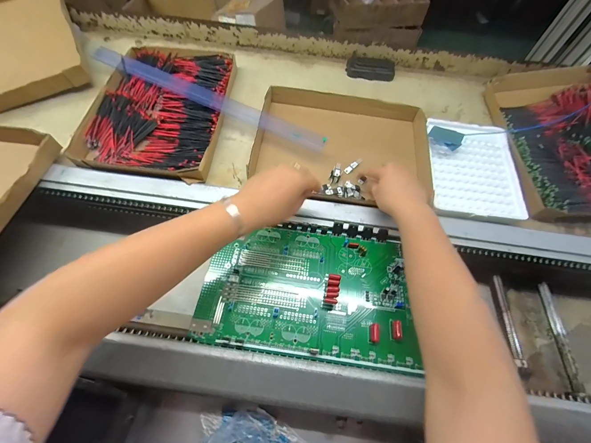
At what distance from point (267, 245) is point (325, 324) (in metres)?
0.141

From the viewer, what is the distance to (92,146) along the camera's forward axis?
1.546ft

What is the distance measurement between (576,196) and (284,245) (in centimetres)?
50.7

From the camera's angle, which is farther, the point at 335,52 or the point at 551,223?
the point at 335,52

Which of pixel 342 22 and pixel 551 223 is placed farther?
pixel 342 22

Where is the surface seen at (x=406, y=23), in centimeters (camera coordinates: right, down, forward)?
(84.2, -150.6, 199.0)

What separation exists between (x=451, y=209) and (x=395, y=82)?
0.327m

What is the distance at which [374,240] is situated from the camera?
41.3cm

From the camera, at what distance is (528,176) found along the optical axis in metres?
0.462

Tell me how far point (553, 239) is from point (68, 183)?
79.8 cm

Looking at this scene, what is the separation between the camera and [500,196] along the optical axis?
0.457 m

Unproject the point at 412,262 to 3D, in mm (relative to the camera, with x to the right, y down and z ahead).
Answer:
(142, 50, 317)

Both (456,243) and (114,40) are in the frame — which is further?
(114,40)

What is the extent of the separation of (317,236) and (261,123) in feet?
0.758

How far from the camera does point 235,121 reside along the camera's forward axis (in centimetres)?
52.7

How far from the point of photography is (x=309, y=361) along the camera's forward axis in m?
0.321

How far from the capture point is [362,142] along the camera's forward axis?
502 millimetres

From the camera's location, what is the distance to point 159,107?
51.6 cm

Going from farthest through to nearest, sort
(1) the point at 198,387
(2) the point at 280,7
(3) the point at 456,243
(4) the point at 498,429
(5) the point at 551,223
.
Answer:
1. (2) the point at 280,7
2. (5) the point at 551,223
3. (3) the point at 456,243
4. (1) the point at 198,387
5. (4) the point at 498,429

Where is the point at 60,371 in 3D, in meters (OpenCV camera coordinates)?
(-0.182, 0.116, 0.202)

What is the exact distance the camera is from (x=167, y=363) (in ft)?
1.009

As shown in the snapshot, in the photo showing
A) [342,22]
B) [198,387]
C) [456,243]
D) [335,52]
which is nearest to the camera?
[198,387]

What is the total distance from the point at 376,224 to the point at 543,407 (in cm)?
28.7
